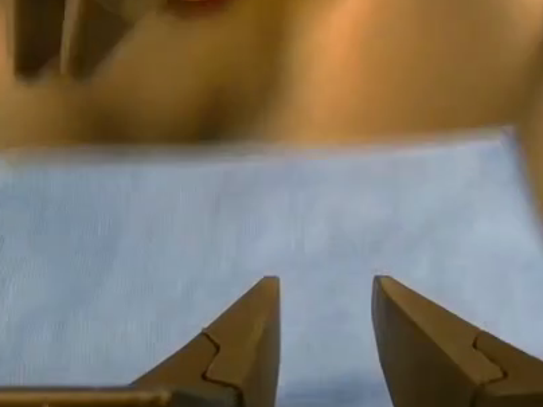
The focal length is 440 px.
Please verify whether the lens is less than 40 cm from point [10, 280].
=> Yes
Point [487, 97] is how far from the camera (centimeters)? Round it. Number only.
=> 29
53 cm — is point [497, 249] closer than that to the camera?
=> Yes
